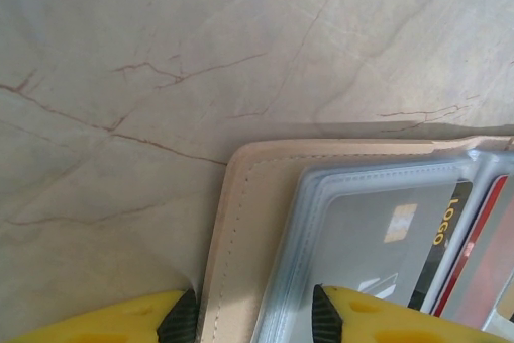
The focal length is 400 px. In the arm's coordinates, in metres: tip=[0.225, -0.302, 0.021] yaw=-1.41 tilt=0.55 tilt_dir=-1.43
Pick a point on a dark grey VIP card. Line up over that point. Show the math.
Dark grey VIP card: at (463, 189)
Going straight down, the gripper lands at: (250, 305)
Error right in the image ≈ 0.068 m
Error up in the image ≈ 0.013 m
Image right, in the arm's axes = (cos(yaw), sin(yaw)) = (cos(-1.41), sin(-1.41)) = (0.160, -0.987)
Image up, in the arm's axes = (-sin(yaw), cos(yaw)) = (0.987, 0.160)
Move = error right * image right + error up * image up = 0.068 * (0.160, -0.987) + 0.013 * (0.987, 0.160) = (0.024, -0.065) m
Target = tip + move = (0.225, -0.302) + (0.024, -0.065) = (0.249, -0.367) m
Distance to move = sqrt(0.024^2 + (-0.065)^2) = 0.069 m
Already lined up (within 0.02 m)? 0.069 >= 0.02, so no
